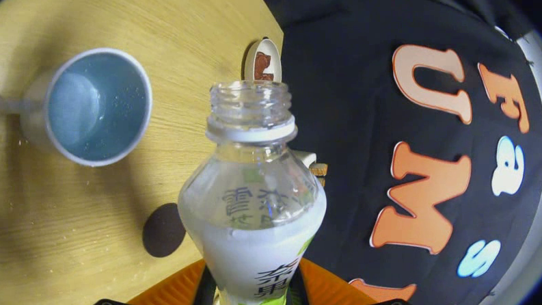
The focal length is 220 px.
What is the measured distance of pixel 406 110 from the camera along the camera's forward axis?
57.4cm

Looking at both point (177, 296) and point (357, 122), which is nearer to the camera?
point (177, 296)

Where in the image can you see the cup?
(98, 106)

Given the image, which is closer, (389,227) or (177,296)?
(177,296)

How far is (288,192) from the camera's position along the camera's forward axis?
80 mm

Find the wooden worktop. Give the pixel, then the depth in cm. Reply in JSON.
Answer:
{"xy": [84, 234], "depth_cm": 18.2}

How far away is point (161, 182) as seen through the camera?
318mm

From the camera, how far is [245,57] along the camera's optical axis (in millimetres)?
502

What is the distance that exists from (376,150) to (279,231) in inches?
23.78

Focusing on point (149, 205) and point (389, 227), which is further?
point (389, 227)

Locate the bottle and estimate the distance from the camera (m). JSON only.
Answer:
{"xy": [253, 214], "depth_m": 0.074}

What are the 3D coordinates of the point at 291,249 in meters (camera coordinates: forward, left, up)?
(0.079, -0.008, -0.042)

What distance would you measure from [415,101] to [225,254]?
2.329ft

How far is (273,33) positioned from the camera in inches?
25.74

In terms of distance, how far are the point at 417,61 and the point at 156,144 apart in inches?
30.84

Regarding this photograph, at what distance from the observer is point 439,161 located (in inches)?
20.76

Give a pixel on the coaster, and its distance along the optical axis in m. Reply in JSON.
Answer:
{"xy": [263, 61], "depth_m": 0.531}

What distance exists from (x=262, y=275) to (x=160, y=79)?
0.318 meters

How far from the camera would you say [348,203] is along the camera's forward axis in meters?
0.607

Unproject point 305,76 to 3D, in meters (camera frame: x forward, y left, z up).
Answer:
(0.683, -0.113, 0.280)

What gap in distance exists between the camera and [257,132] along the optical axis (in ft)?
0.240
